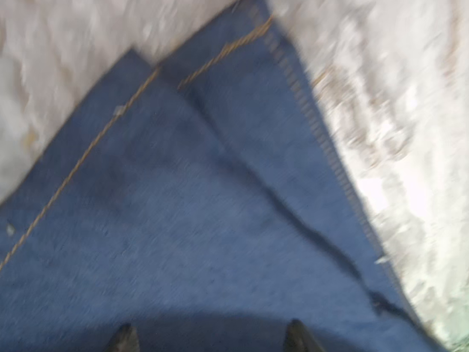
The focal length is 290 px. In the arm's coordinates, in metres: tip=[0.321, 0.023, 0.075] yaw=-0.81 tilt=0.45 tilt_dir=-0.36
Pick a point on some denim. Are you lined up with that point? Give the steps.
Denim: at (182, 214)
Where the gripper would land: (165, 246)
Gap right in the image ~ 0.010 m
Gap up in the image ~ 0.016 m
Image right, in the arm's axes = (cos(yaw), sin(yaw)) = (cos(-0.81), sin(-0.81)) = (0.689, -0.724)
Image up, in the arm's axes = (-sin(yaw), cos(yaw)) = (0.724, 0.689)
Move = gap right * image right + gap up * image up = 0.010 * (0.689, -0.724) + 0.016 * (0.724, 0.689) = (0.018, 0.004) m
Goal = tip + move = (0.321, 0.023) + (0.018, 0.004) = (0.339, 0.027) m
Length of the move = sqrt(0.018**2 + 0.004**2) = 0.018 m
Lined up (within 0.02 m)? 0.018 < 0.02, so yes
